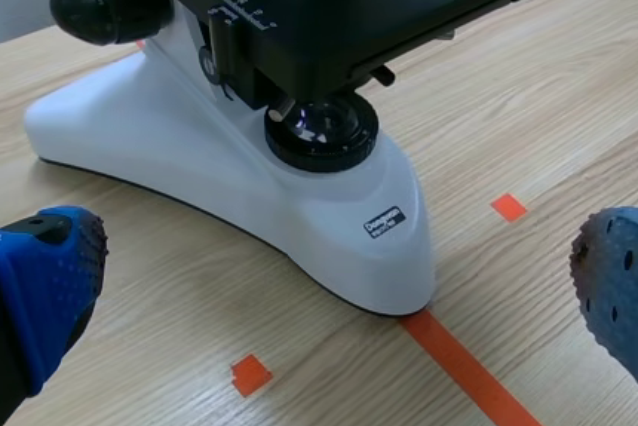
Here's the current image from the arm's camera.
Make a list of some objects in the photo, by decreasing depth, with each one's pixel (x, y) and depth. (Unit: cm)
- orange tape: [506, 205], 40.8 cm
- orange tape: [250, 374], 32.6 cm

